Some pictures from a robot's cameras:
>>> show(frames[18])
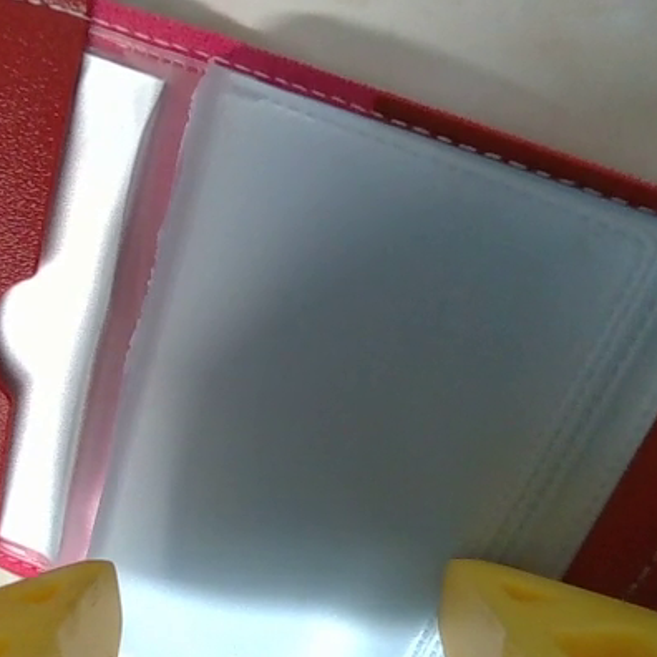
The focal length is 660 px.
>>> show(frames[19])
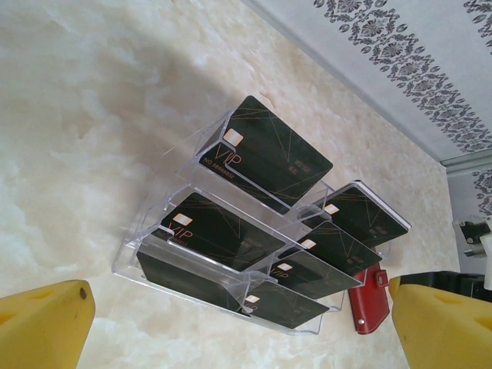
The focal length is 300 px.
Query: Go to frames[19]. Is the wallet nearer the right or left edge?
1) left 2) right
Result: 2
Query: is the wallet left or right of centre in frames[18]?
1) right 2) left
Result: 2
